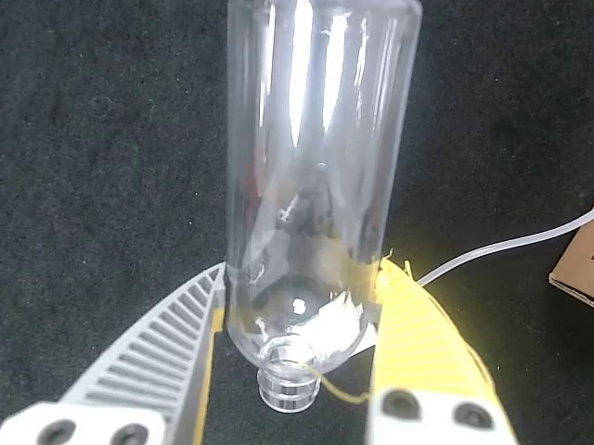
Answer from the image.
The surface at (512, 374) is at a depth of 194mm.
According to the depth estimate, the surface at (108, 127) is 177mm from the camera.
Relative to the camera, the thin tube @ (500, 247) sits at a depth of 185mm.
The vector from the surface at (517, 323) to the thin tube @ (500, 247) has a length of 37mm.
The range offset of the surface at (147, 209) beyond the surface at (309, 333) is 70mm.
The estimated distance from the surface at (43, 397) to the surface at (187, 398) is 150mm.
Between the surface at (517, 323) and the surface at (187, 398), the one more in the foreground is the surface at (187, 398).
